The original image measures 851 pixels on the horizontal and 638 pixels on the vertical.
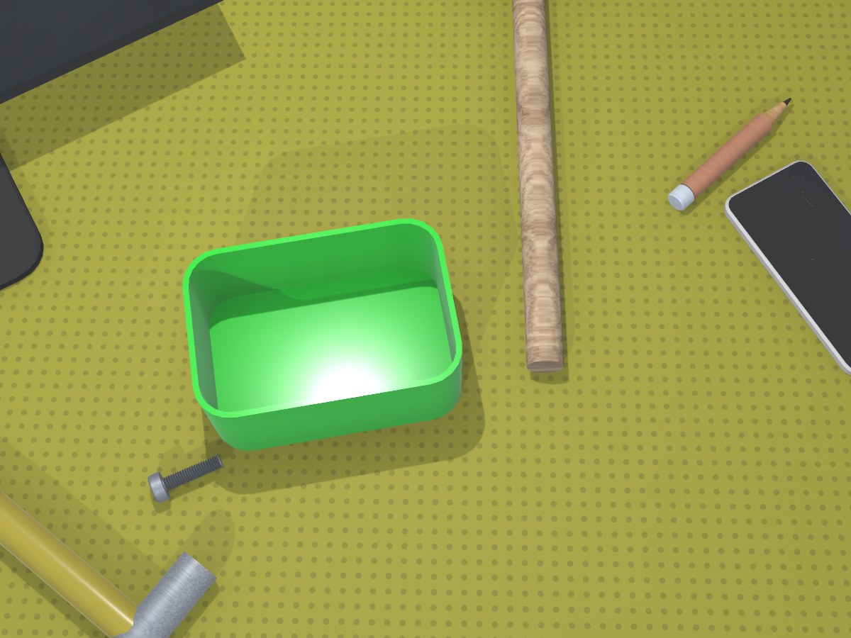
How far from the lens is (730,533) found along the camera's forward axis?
29.52 inches

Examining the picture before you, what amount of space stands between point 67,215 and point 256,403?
0.674 ft

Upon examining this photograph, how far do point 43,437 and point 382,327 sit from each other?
239mm

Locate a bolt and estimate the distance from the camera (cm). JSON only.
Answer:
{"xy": [181, 478], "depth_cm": 75.8}

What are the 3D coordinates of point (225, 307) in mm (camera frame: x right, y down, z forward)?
(-139, -8, 814)

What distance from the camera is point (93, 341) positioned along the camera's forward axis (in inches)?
31.87

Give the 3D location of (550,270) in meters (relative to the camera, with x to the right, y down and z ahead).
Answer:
(0.085, -0.033, 0.796)

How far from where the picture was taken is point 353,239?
0.767 meters

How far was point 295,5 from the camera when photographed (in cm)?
91.4

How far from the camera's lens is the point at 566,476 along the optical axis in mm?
766

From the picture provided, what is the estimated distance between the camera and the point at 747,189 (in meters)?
0.835

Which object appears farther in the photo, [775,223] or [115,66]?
[115,66]

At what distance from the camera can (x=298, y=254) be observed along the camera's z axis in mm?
773

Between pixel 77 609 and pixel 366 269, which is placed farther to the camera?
pixel 366 269

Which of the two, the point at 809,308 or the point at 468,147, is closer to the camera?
the point at 809,308

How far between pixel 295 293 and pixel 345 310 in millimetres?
37

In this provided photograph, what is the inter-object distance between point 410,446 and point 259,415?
113 millimetres

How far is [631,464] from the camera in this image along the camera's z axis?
2.521 feet
